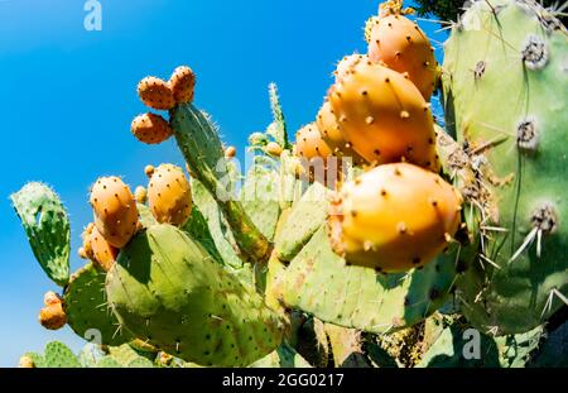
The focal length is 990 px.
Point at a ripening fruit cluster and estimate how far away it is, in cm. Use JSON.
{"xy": [162, 101], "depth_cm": 163.2}
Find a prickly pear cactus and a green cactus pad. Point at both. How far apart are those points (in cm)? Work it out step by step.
Prickly pear cactus: pixel (188, 302), depth: about 111.9 cm
Green cactus pad: pixel (360, 290), depth: about 121.2 cm
Difference across the image: about 20.2 cm
Depth difference = 121.2 - 111.9 = 9.3 cm
Total distance = sqrt(difference across the image^2 + depth difference^2) = sqrt(20.2^2 + 9.3^2) = 22.2 cm
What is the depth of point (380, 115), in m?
0.891
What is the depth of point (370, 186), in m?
0.841
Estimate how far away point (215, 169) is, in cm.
163.6
